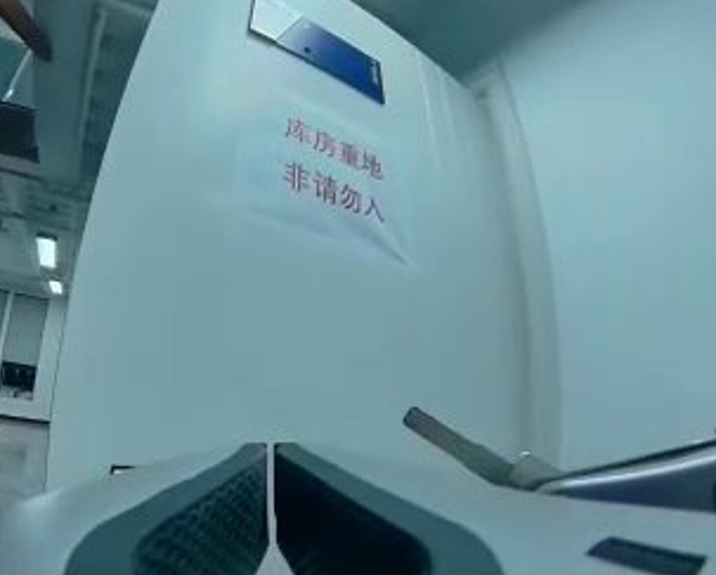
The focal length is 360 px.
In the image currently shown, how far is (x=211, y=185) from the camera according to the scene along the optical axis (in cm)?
37.8

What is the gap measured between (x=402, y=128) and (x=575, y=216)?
47.4cm

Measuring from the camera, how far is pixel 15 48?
1.55 meters

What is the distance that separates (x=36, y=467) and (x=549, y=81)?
16.885 ft

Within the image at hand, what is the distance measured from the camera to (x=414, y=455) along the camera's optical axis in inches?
21.22

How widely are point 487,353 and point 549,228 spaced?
37.0cm

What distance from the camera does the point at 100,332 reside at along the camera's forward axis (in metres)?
0.27

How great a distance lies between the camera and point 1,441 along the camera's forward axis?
2.81 m

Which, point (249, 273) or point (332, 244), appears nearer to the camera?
point (249, 273)

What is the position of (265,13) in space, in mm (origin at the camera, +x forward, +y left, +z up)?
(489, 131, 460)

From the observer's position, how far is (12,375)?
2.97 m

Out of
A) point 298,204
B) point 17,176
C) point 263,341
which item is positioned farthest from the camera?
point 17,176

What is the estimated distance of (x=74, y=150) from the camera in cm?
152.3

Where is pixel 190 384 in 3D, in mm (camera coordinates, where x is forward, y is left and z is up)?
(324, 164, -100)

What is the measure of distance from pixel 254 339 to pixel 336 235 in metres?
0.20

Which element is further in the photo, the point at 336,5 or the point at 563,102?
the point at 563,102

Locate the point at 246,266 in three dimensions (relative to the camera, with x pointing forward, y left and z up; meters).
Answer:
(0.393, 0.126, 0.024)

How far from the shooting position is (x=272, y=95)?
1.536ft

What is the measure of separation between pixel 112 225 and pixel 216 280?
0.12 meters

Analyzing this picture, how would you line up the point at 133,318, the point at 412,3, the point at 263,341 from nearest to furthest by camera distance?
the point at 133,318 → the point at 263,341 → the point at 412,3

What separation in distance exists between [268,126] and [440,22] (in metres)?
1.16

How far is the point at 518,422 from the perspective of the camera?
789 millimetres

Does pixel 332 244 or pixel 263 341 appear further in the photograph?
pixel 332 244
